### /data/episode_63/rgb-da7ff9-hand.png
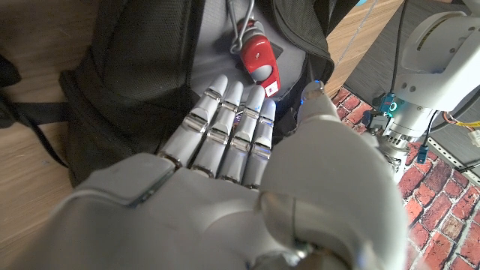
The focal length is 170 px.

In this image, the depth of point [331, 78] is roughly 67.2 centimeters.
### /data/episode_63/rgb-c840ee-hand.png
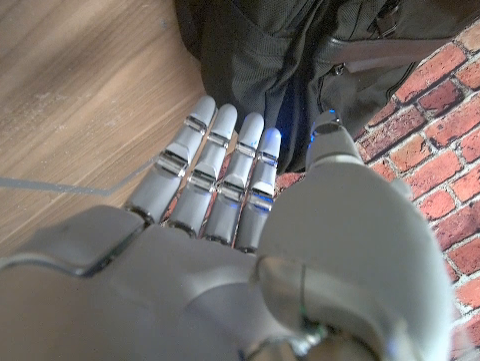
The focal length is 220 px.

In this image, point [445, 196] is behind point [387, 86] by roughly 27.1 centimeters.
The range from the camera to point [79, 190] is 39.2 centimeters.
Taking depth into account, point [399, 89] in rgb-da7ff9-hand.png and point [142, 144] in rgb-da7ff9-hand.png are 36.9 centimeters apart.
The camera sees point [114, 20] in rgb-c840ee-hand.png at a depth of 20.5 centimeters.
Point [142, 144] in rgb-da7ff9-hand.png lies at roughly 16.2 centimeters from the camera.
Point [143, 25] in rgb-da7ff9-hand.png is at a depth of 11.0 centimeters.
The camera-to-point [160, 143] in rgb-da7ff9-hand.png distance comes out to 16.8 centimeters.
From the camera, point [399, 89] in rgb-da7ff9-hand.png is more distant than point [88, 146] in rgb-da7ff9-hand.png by 10.3 centimeters.
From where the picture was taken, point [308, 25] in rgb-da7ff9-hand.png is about 22.9 centimeters away.
